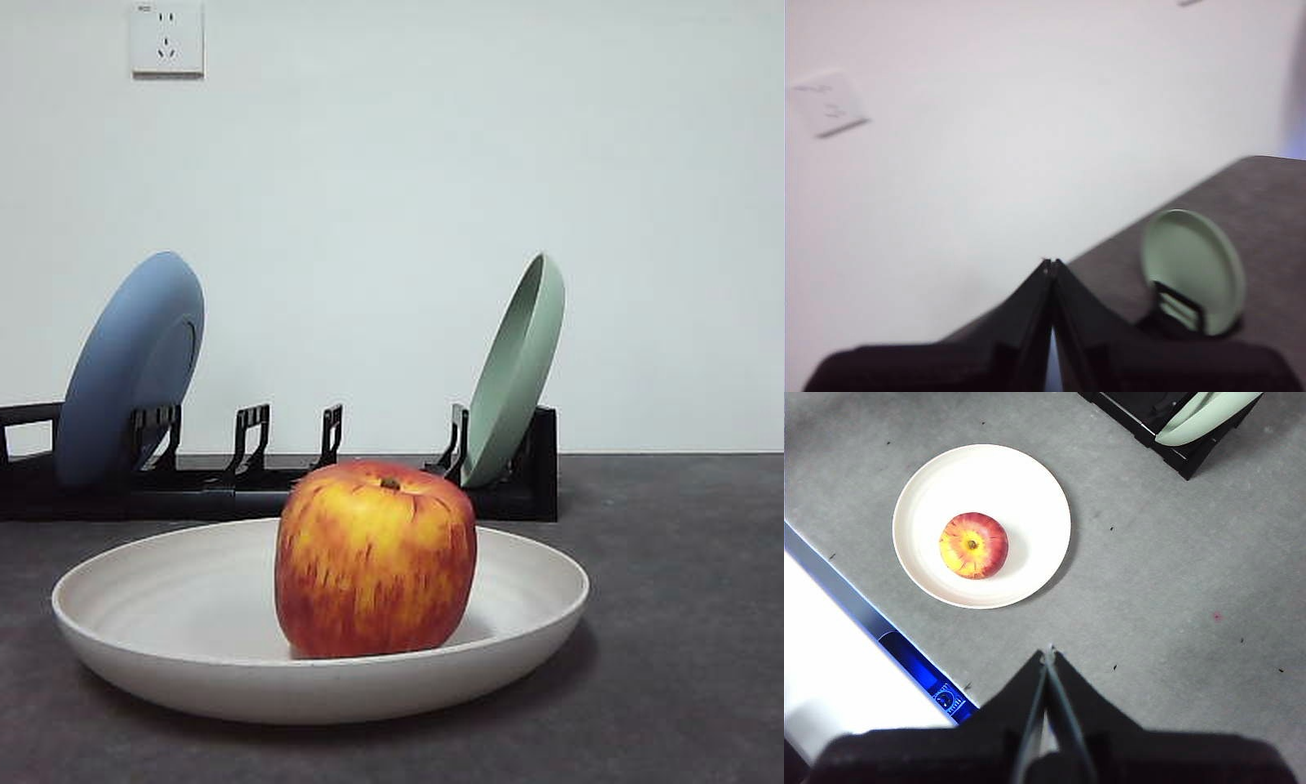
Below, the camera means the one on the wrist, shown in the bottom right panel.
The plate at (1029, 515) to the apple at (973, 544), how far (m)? 0.097 m
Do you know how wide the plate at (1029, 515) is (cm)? 20.0 cm
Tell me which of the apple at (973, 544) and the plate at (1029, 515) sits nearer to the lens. the apple
